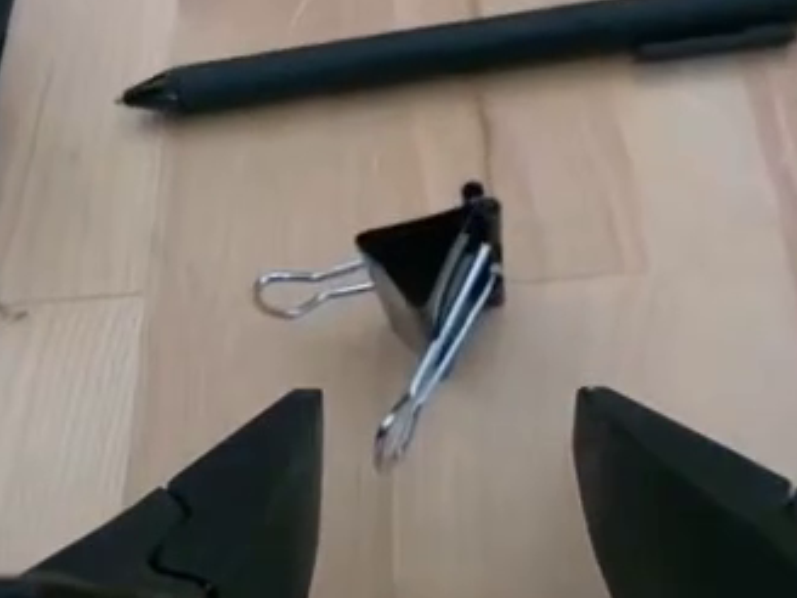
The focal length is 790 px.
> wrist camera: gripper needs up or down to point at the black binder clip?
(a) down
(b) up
b
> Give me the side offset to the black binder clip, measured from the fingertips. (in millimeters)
Left: 3 millimeters.
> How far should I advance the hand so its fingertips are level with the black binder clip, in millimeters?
7 millimeters.
